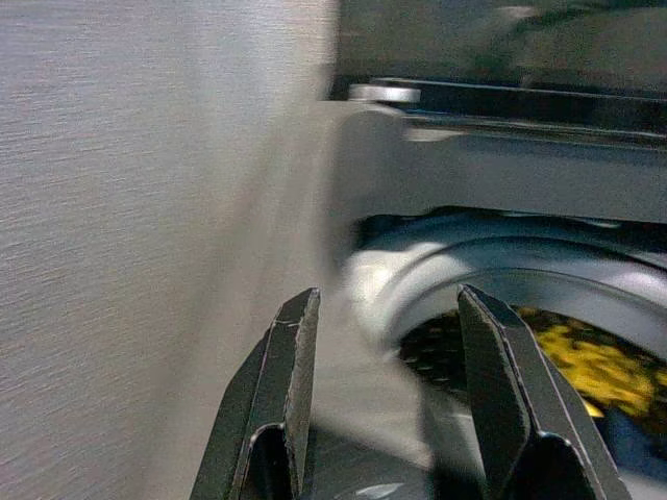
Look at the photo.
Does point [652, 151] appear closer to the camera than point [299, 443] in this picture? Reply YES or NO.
NO.
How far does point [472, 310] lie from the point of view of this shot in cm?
9.9cm.
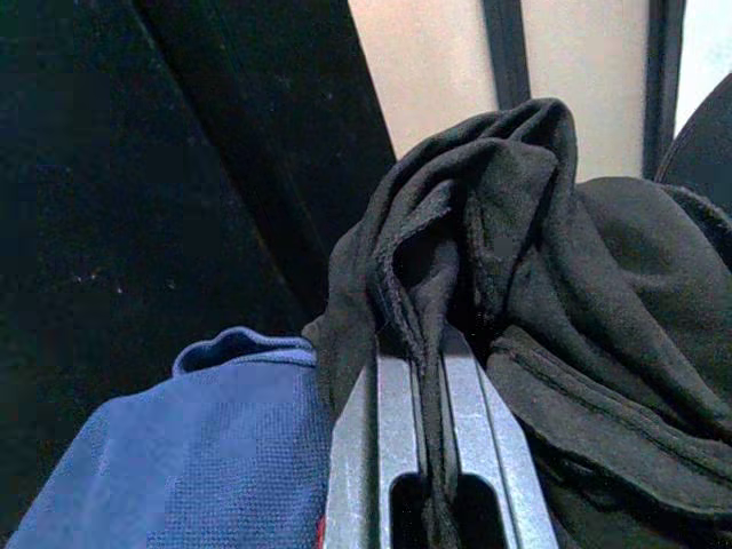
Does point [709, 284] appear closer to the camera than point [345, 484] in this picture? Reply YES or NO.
NO.
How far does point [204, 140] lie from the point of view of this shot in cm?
29.2cm.
